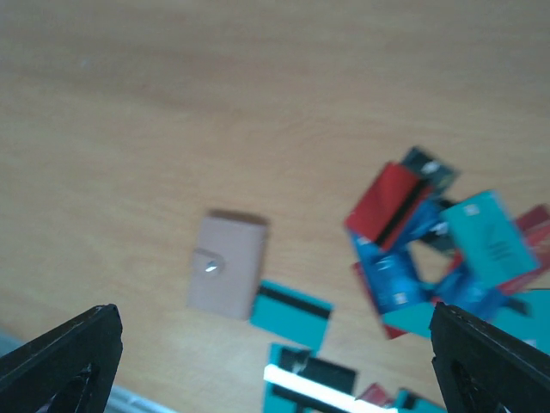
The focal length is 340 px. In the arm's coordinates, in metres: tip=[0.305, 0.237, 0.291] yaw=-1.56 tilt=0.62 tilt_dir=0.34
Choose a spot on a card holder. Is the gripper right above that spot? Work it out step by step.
Card holder: pixel (228, 254)
Where the gripper would land: (335, 269)
Offset right in the picture ≈ -0.118 m
Offset up in the picture ≈ 0.015 m
Picture right, in the arm's axes = (cos(yaw), sin(yaw)) = (cos(-1.56), sin(-1.56)) = (0.011, -1.000)
Picture up, in the arm's axes = (-sin(yaw), cos(yaw)) = (1.000, 0.011)
Move = offset right × picture right + offset up × picture up = -0.118 × (0.011, -1.000) + 0.015 × (1.000, 0.011) = (0.014, 0.118) m
New position = tip + move = (0.305, 0.237) + (0.014, 0.118) = (0.319, 0.355) m
Distance to move = √(0.014² + 0.118²) = 0.119 m
Lined up (within 0.02 m)? 0.119 ≥ 0.02, so no
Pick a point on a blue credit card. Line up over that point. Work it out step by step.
Blue credit card: pixel (495, 249)
Where the gripper would land: (335, 269)
Offset right in the picture ≈ 0.157 m
Offset up in the picture ≈ 0.020 m
Picture right, in the arm's axes = (cos(yaw), sin(yaw)) = (cos(-1.56), sin(-1.56)) = (0.011, -1.000)
Picture up, in the arm's axes = (-sin(yaw), cos(yaw)) = (1.000, 0.011)
Move = offset right × picture right + offset up × picture up = 0.157 × (0.011, -1.000) + 0.020 × (1.000, 0.011) = (0.022, -0.157) m
New position = tip + move = (0.305, 0.237) + (0.022, -0.157) = (0.327, 0.080) m
Distance to move = √(0.022² + (-0.157)²) = 0.159 m
Lined up already (within 0.02 m)? 0.159 ≥ 0.02, so no
